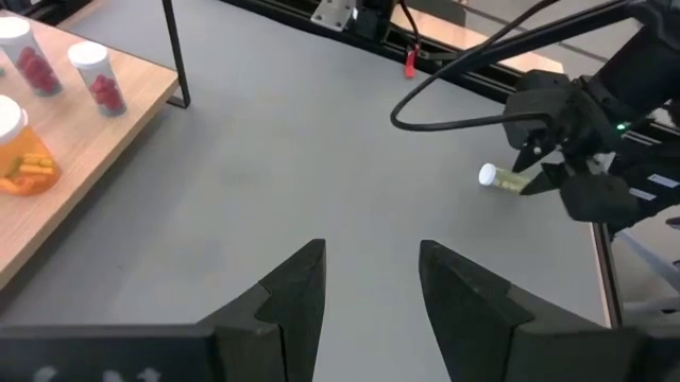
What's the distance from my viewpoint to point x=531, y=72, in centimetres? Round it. About 39 centimetres from the camera.
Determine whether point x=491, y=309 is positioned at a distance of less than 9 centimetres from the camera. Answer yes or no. yes
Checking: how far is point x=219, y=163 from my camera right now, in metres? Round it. 0.37 metres, roughly.
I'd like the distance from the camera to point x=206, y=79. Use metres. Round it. 0.43 metres, roughly.
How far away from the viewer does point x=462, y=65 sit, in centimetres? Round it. Somewhere near 51 centimetres.
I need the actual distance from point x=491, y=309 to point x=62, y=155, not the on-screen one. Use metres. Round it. Roughly 0.35 metres in a straight line.
